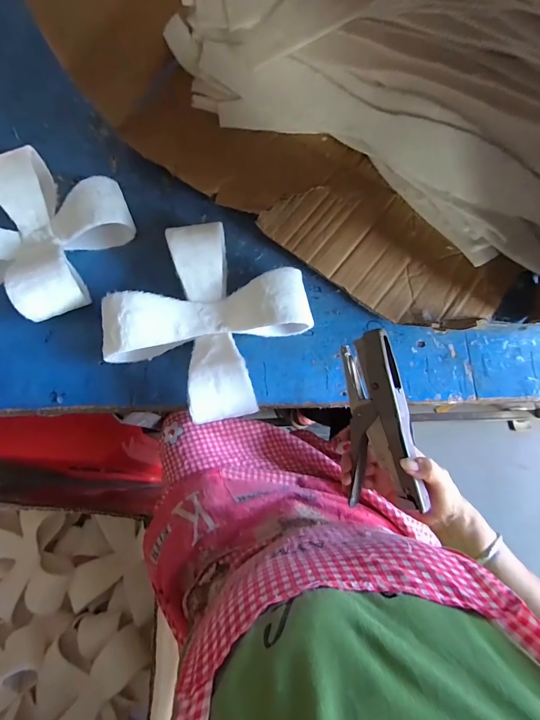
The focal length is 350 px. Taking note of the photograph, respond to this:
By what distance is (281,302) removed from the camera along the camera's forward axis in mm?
443

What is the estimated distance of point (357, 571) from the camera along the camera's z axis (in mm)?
268

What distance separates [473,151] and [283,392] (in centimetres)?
42.9

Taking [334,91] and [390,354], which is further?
[334,91]

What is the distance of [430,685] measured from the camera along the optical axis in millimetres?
190

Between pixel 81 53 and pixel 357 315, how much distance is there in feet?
1.66

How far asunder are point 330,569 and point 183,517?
0.27 metres

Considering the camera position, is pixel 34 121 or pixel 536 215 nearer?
pixel 536 215

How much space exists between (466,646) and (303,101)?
2.233ft

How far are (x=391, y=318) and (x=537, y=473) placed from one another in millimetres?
1149

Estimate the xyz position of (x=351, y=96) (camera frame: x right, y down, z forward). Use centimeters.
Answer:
(12.4, -39.9, 53.4)

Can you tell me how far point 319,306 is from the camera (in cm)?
51.1

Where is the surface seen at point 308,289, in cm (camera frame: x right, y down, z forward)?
(5.6, -10.4, 51.9)

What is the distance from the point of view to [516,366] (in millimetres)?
498

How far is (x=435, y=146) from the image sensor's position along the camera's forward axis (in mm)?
505

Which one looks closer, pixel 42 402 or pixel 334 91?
pixel 42 402

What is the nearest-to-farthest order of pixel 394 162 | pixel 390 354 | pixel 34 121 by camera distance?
1. pixel 390 354
2. pixel 394 162
3. pixel 34 121

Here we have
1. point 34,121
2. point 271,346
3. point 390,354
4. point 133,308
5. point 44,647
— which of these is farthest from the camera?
point 44,647

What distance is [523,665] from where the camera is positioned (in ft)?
0.68

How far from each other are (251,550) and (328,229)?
0.45m

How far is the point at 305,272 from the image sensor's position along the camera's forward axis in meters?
0.53

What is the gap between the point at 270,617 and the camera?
0.790 ft

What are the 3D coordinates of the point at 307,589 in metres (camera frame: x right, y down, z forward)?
(0.027, 0.164, 0.254)
